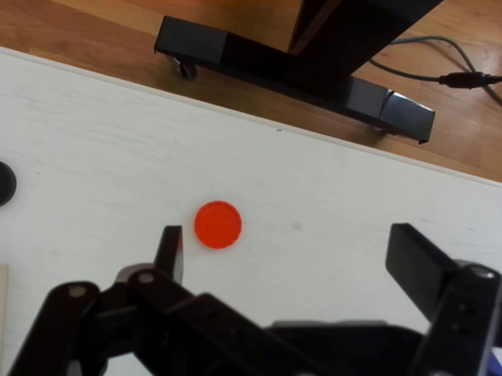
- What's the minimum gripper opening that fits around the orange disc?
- about 3.2 cm
